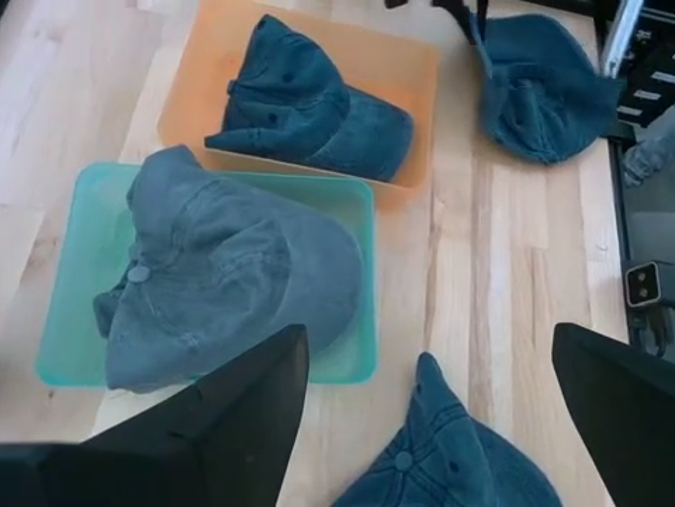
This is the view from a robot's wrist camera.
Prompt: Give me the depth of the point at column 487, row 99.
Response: It's roughly 51.2 cm from the lens.

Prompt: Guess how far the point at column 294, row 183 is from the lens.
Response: Looks like 42.8 cm.

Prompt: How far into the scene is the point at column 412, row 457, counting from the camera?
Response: It's about 38.7 cm away.

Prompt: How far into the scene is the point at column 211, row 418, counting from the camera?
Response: Somewhere near 6.5 cm.

